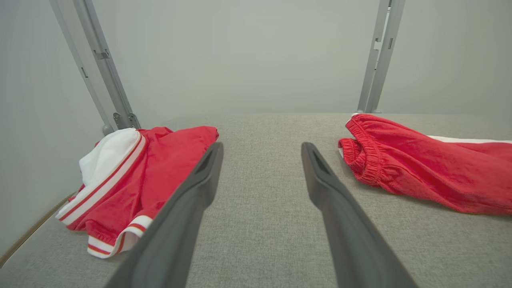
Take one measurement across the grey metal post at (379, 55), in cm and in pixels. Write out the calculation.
Physical size ≈ 7.6 cm
Endpoints: (369, 53), (390, 58)
Apparent size = √((390 − 369)² + (58 − 53)²) = 22 px
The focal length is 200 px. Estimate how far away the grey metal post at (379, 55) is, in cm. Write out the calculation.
Distance from the camera = focal length × physical size / apparent size = 200 × 7.6 / 22 = 69.1 cm
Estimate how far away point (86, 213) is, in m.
0.223
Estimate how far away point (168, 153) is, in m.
0.307
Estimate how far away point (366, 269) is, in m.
0.052
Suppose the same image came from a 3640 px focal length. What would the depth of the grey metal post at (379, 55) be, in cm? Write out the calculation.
Distance from the camera = focal length × physical size / apparent size = 3640 × 7.6 / 22 = 1257.5 cm
